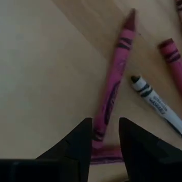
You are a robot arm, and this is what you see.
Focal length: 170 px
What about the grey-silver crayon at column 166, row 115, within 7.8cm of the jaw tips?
Yes.
